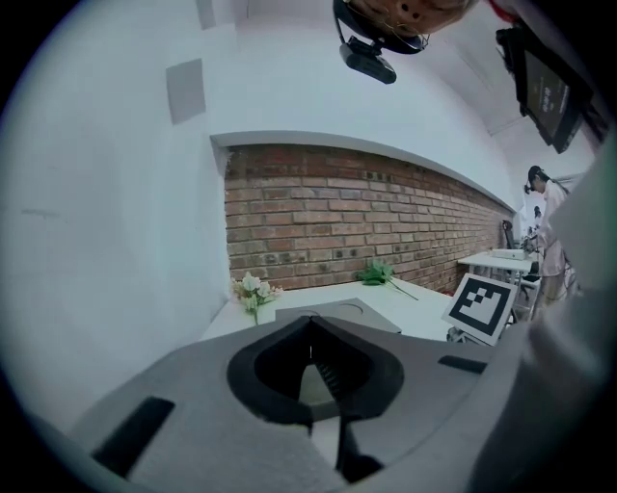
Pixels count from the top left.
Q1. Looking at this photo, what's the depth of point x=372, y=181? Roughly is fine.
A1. roughly 721 mm

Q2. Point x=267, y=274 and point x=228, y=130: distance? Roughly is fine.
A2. roughly 624 mm

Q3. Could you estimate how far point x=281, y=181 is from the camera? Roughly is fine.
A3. roughly 631 mm

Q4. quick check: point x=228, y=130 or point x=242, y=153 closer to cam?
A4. point x=228, y=130

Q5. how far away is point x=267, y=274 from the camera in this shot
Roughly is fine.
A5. roughly 626 mm

